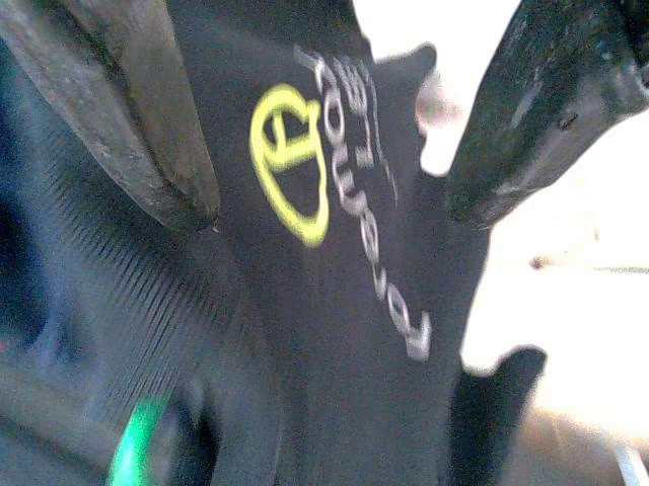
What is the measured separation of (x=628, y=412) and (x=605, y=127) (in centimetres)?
116.9

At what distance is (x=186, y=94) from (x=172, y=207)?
2.2 cm

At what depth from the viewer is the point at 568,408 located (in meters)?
0.983

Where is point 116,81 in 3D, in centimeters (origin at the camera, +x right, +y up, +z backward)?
(-3.0, 2.5, -5.8)

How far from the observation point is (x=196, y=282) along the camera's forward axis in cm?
9.6

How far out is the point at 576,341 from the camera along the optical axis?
88.7cm

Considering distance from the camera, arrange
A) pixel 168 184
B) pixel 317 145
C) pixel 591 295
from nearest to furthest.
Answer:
1. pixel 168 184
2. pixel 317 145
3. pixel 591 295

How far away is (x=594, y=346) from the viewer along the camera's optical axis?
87.7cm

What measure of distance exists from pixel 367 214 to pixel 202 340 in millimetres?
160

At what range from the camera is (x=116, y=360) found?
0.296 ft

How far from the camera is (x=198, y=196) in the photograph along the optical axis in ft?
0.283

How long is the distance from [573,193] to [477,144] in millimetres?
786

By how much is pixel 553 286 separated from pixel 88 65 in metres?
0.945

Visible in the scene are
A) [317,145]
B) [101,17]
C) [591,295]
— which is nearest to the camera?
[101,17]

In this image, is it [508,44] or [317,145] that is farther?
[317,145]

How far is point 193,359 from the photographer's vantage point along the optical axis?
93 millimetres

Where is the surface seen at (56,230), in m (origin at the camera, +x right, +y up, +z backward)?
(-0.061, 0.005, -0.091)

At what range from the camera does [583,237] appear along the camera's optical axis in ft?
2.523

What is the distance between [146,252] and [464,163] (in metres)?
0.074

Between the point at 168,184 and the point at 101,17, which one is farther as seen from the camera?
the point at 168,184

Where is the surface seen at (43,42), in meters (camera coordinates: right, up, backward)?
(-0.037, 0.028, -0.053)

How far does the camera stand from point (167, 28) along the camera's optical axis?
70 millimetres
